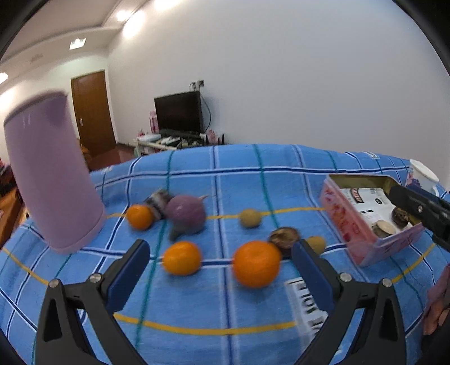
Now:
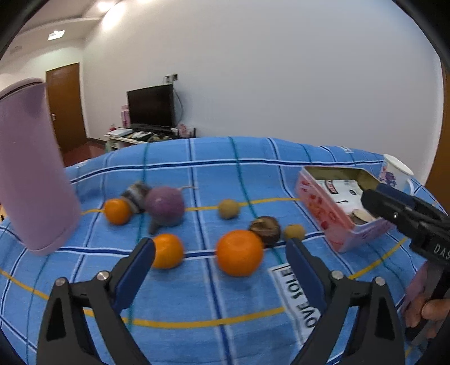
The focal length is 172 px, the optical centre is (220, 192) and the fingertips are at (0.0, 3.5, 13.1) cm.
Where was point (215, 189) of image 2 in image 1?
[238, 197]
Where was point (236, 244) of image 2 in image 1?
[253, 254]
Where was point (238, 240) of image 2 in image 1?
[256, 250]
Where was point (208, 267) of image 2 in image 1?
[224, 277]
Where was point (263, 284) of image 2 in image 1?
[277, 297]
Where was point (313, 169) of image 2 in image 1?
[338, 177]
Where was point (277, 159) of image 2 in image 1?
[301, 166]
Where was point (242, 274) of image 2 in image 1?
[257, 285]
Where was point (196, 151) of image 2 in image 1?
[220, 159]
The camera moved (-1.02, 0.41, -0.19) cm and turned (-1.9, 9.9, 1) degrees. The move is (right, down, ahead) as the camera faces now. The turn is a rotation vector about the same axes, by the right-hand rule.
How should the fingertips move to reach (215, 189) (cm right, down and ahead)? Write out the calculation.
In image 1: (238, 197)
Lens distortion: small
With the camera's turn undone = (238, 197) rotated by (1.9, -9.9, -1) degrees = (208, 191)
Disparity in x = 208 - 215 = -7 px, too small to triangulate
Depth ≈ 26.9 cm
Right of the camera = (x - centre x) * depth / focal length = (215 - 220) * 26.9 / 172 = -0.8 cm
Down from the camera = (y - centre y) * depth / focal length = (189 - 192) * 26.9 / 172 = -0.5 cm
Offset = (right, down, depth) - fingertips = (-0.8, -0.5, 26.9) - (0.0, 3.5, 13.1) = (-0.8, -4.0, 13.8) cm
If I closed now, would that point be between the fingertips? no
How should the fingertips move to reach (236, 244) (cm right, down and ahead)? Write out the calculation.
In image 1: (253, 254)
Lens distortion: small
With the camera's turn undone = (253, 254) rotated by (1.9, -9.9, -1) degrees = (224, 246)
Disparity in x = 224 - 236 = -12 px
Pixels from centre = 224 - 220 = 4 px
Depth = (focal length * move right - pixels from centre * move ahead) / disparity = (172 * (-1.02) - 4 * (-0.19)) / (-12) = (-175.44 - (-0.76)) / (-12) = -174.68 / (-12) = 14.6 cm
Right of the camera ≈ 1.5 cm
Down from the camera ≈ 4.5 cm
Offset = (right, down, depth) - fingertips = (1.5, 4.5, 14.6) - (0.0, 3.5, 13.1) = (1.5, 1.0, 1.5) cm
If I closed now, would that point be between the fingertips? maybe
